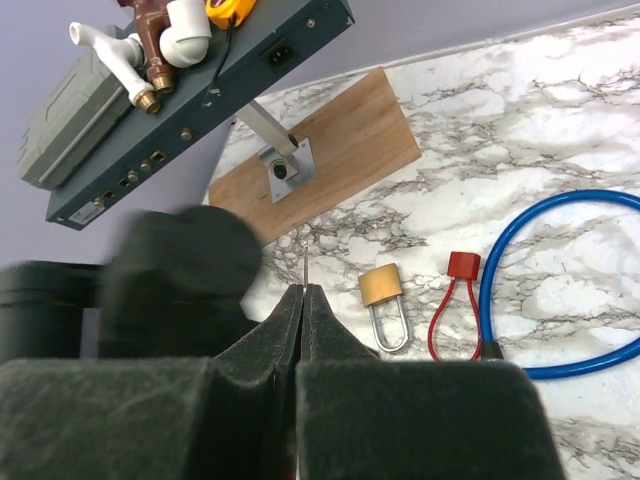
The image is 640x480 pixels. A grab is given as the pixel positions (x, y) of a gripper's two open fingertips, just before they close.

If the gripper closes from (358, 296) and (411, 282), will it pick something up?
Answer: Yes

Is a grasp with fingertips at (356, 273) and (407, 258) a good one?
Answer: No

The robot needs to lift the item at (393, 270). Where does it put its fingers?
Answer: [[377, 265], [387, 309]]

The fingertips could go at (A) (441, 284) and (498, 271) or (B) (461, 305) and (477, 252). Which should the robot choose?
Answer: B

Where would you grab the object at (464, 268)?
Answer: [[440, 300], [490, 248]]

